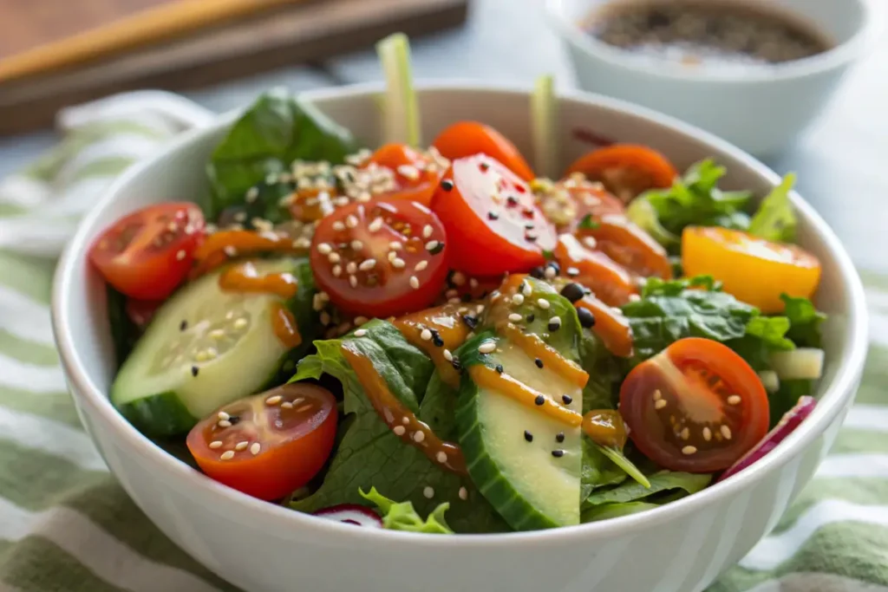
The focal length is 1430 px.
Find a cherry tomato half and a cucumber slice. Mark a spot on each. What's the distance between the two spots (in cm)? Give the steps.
Cherry tomato half: pixel (695, 406), depth ≈ 27.7 cm
Cucumber slice: pixel (199, 355), depth ≈ 28.2 cm
Offset across the image ≈ 9.8 cm
Depth offset = 28.2 - 27.7 = 0.5 cm
Straight-line distance = √(offset across the image² + depth offset²) = √(9.8² + 0.5²) = 9.8 cm
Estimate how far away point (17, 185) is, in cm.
39.9
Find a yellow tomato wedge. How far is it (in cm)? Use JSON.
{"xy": [750, 265], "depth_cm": 30.2}
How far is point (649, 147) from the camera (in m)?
0.346
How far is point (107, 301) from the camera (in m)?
0.309
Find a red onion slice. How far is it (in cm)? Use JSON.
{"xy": [773, 436], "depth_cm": 26.9}
